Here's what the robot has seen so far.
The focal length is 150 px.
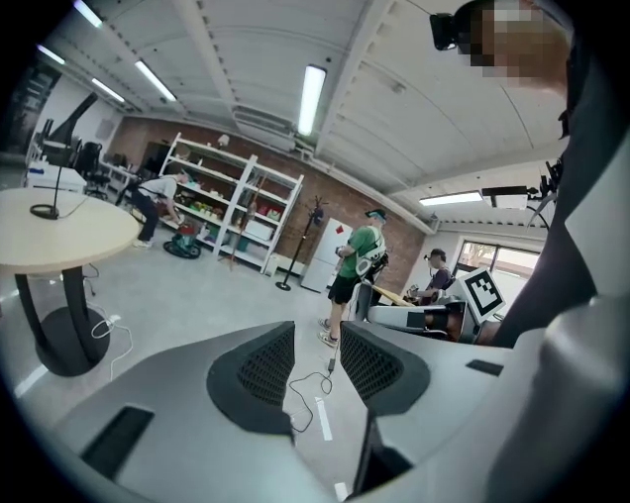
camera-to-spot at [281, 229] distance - 10 ft
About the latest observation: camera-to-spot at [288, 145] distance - 8 ft
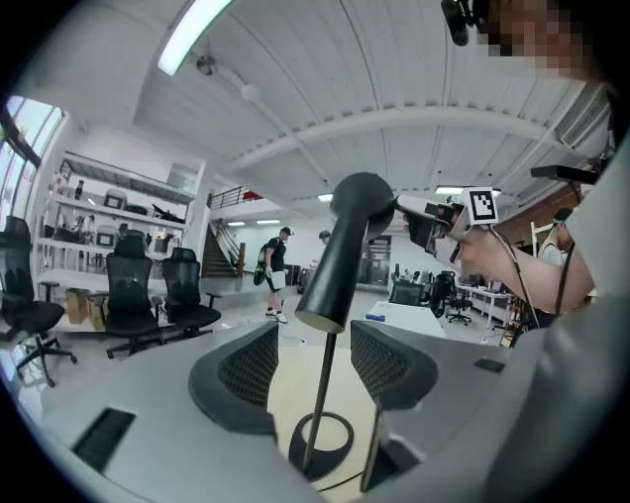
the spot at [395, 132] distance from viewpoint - 5 ft
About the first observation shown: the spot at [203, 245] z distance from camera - 8 ft
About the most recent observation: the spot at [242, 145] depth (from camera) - 6 ft
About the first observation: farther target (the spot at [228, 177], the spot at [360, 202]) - The spot at [360, 202]
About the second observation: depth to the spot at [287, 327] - 8 ft
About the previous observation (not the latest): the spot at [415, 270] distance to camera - 13 ft
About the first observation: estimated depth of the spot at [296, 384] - 3 ft
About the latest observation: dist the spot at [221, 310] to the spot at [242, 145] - 10 ft
